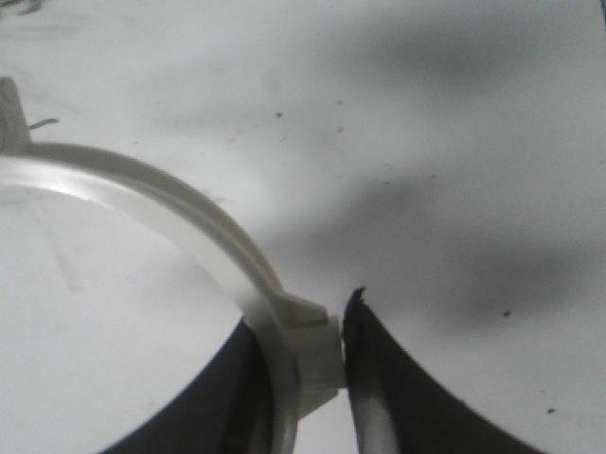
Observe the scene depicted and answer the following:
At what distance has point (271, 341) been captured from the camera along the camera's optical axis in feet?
0.330

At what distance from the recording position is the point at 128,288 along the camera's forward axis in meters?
0.189

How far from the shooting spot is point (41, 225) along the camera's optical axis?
0.185m

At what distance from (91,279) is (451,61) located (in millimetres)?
162

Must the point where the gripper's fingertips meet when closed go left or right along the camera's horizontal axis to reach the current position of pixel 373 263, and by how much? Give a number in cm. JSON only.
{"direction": "right", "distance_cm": 2.6}

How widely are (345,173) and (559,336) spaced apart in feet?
0.356

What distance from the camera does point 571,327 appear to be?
18.8 cm

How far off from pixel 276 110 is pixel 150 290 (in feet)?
0.290

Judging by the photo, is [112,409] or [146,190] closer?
[146,190]

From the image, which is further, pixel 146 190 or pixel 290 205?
pixel 290 205

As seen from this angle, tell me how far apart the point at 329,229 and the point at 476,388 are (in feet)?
0.296

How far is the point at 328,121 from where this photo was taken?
17.4cm

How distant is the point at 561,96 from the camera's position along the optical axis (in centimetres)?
17.1

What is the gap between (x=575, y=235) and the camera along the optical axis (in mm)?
181

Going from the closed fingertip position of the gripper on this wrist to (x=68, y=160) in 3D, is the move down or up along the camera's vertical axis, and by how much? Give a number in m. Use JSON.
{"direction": "up", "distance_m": 0.043}

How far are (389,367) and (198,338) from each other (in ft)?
0.412

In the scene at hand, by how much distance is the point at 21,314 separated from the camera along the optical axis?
0.192 m

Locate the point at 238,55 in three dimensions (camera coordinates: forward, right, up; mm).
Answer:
(170, -22, 58)

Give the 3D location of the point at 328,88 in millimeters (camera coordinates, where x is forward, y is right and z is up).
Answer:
(172, 10, 47)

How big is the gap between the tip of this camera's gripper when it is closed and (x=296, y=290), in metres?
0.071

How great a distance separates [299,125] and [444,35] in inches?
2.38

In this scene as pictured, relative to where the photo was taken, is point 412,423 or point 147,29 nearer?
point 412,423

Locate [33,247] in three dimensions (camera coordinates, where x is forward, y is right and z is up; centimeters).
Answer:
(18.6, -10.6, -1.2)

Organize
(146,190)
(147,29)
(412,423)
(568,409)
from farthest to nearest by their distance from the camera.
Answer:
(568,409) → (147,29) → (146,190) → (412,423)

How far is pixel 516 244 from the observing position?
18.2 centimetres

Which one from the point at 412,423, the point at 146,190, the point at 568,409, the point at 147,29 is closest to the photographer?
the point at 412,423

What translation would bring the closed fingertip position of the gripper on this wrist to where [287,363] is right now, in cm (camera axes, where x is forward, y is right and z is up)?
(-1.3, -0.6, -0.1)
